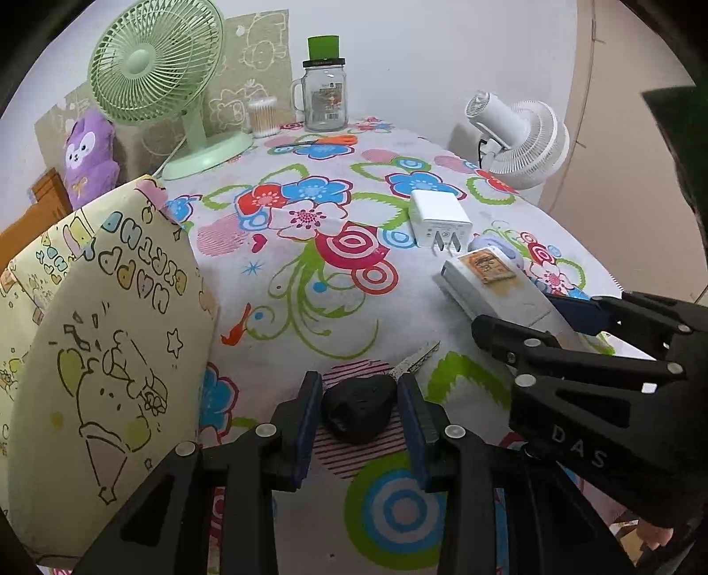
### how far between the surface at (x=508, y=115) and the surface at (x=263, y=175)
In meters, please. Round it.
0.59 m

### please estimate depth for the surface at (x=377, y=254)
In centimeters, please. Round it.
19 cm

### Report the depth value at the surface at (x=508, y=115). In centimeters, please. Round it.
45 cm

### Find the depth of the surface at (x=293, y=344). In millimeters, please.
144 mm

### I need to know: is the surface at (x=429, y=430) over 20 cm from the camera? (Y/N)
N

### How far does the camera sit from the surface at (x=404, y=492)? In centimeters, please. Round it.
10 cm

